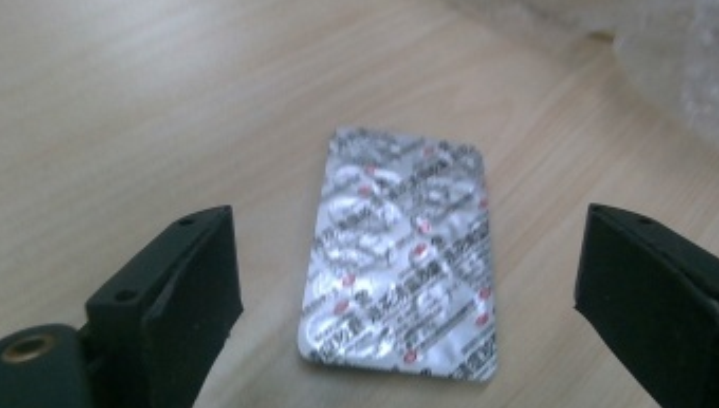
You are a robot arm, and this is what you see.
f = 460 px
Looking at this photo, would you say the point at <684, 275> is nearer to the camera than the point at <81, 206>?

yes

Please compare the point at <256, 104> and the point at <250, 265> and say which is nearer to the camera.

the point at <250, 265>

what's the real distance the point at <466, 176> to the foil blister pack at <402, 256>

1.6 inches

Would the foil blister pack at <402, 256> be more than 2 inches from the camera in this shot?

yes

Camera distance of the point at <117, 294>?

2.6 inches

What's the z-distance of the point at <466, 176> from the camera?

6.5 inches

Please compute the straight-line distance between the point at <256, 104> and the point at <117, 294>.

5.1 inches

